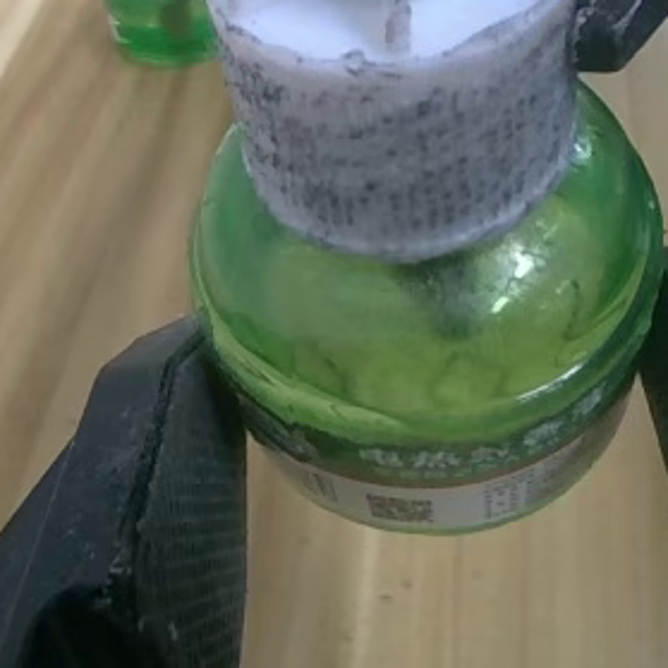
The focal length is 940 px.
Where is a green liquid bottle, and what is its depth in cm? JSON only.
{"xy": [434, 396], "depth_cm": 7.4}
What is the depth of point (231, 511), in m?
0.08
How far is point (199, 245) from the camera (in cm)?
8.4
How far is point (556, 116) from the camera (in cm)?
6.8
